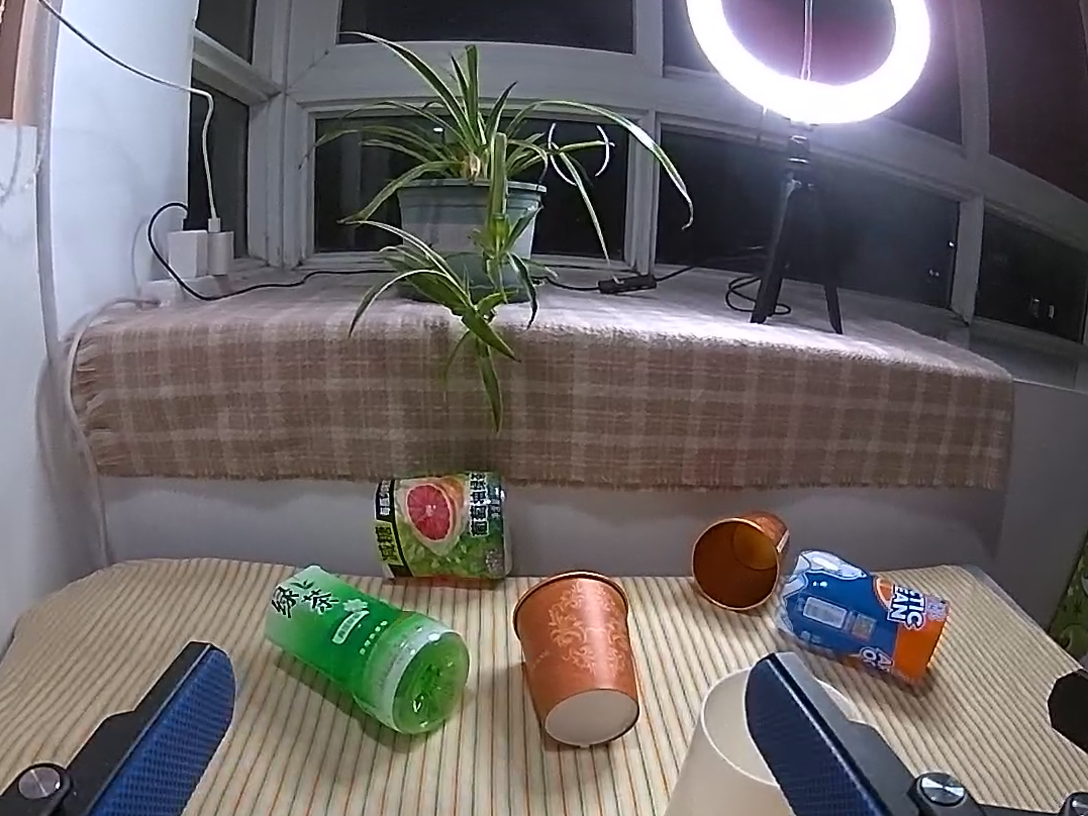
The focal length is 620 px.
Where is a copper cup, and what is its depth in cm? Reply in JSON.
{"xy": [735, 562], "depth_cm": 45.1}
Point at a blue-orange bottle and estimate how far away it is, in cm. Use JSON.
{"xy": [867, 617], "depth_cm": 34.9}
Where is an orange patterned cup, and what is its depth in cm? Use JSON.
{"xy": [579, 657], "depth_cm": 30.9}
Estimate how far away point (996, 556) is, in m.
0.554
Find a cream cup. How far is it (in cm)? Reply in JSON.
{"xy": [725, 809], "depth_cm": 19.9}
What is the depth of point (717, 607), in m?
0.445
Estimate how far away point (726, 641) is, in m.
0.406
